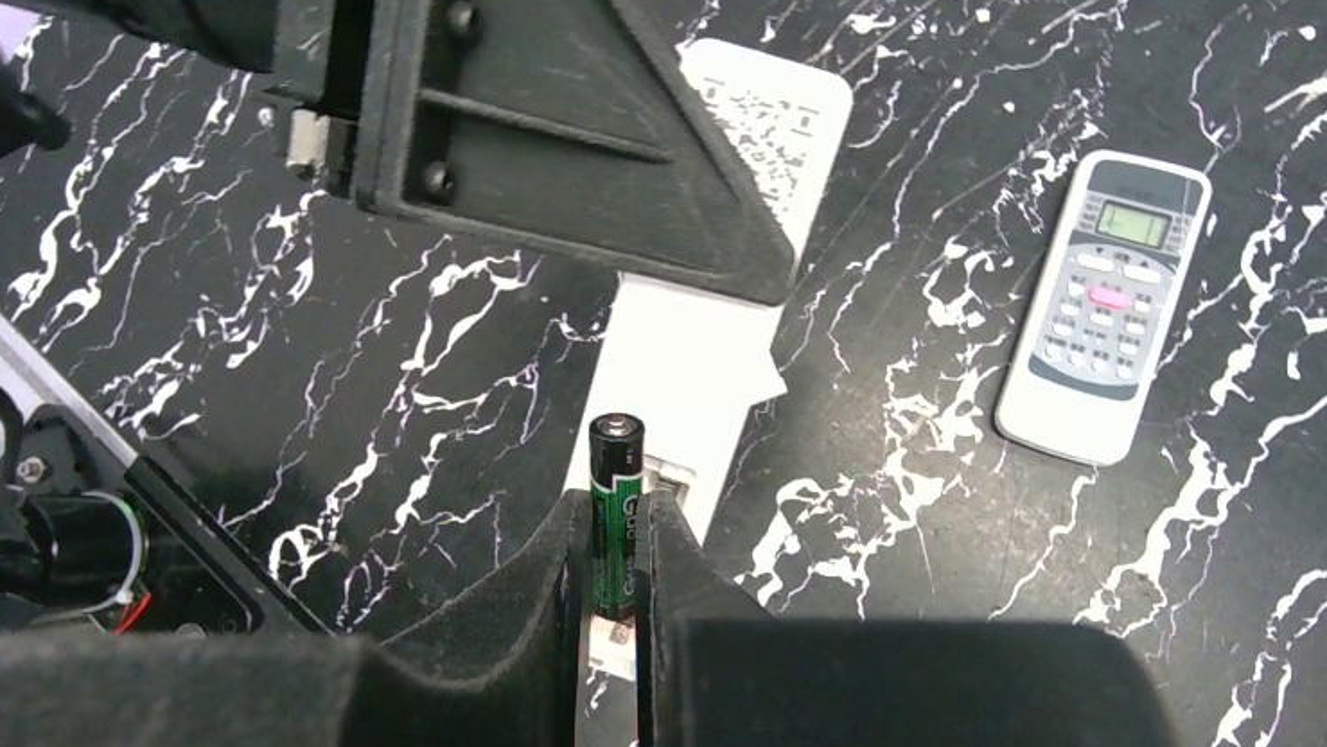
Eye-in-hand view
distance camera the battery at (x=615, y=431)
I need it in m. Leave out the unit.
0.140
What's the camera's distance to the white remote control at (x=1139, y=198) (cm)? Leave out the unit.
33.2
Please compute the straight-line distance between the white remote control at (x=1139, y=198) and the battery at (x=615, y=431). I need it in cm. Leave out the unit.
30.4
